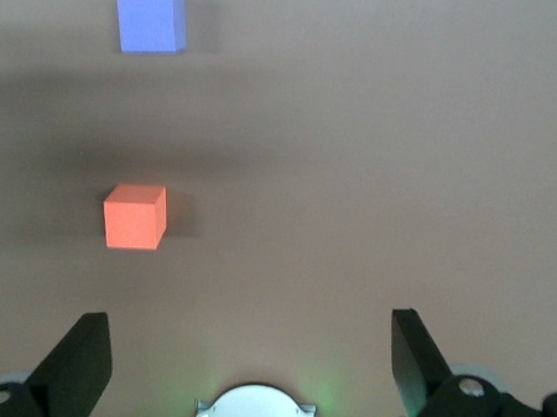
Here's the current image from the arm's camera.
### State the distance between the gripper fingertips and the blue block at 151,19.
41.6 cm

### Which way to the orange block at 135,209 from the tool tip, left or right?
Left

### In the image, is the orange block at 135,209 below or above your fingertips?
Above

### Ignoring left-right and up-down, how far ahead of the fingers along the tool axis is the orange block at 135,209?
40.6 cm

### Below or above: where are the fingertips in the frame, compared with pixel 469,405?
Above

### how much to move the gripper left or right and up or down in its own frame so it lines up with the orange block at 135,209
16.2 cm to the left; 6.6 cm down

